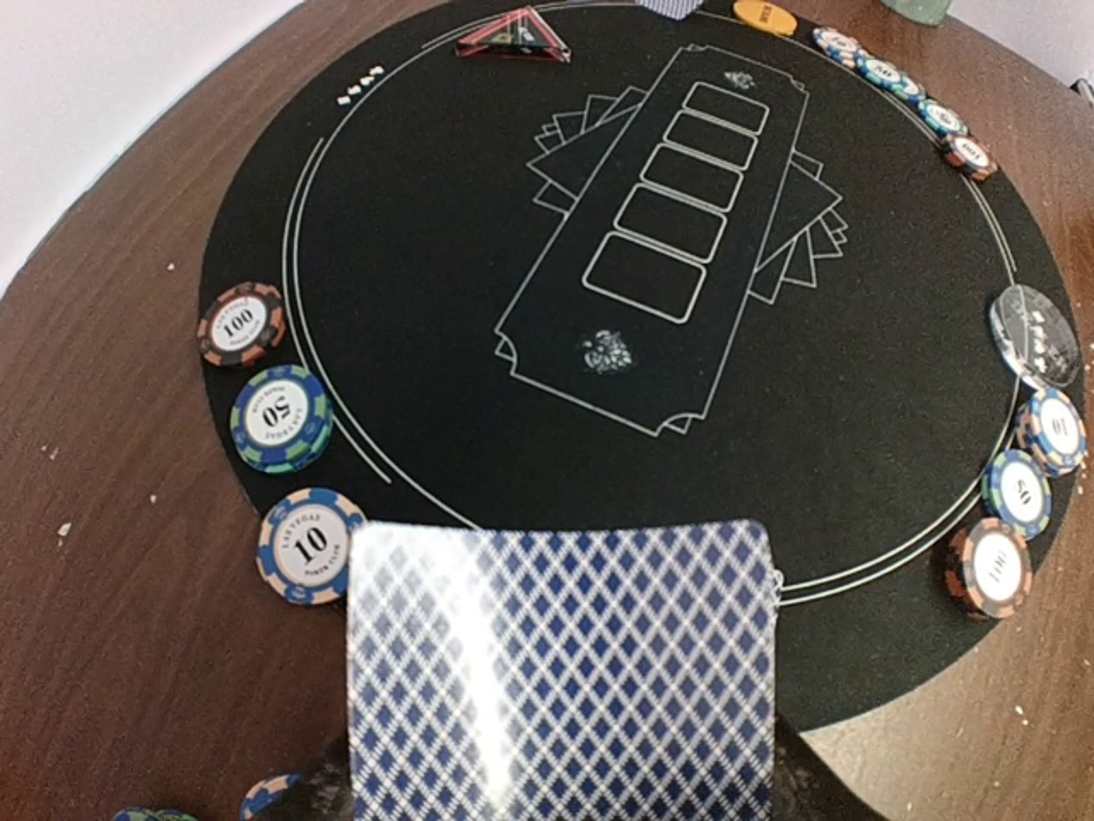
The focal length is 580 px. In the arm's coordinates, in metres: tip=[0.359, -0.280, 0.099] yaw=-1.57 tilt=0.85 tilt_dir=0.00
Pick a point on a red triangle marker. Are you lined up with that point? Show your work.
Red triangle marker: at (522, 35)
Where the gripper would land if lowered straight down: (568, 726)
Error right in the image: about -0.028 m
Error up in the image: about 0.354 m
Image right, in the arm's axes = (cos(yaw), sin(yaw)) = (cos(-1.57), sin(-1.57)) = (0.001, -1.000)
Image up, in the arm's axes = (-sin(yaw), cos(yaw)) = (1.000, 0.001)
Move = error right * image right + error up * image up = -0.028 * (0.001, -1.000) + 0.354 * (1.000, 0.001) = (0.354, 0.028) m
Goal = tip + move = (0.359, -0.280) + (0.354, 0.028) = (0.713, -0.252) m
Distance to move = sqrt(0.354^2 + 0.028^2) = 0.355 m
Lined up (within 0.02 m)? 0.355 >= 0.02, so no
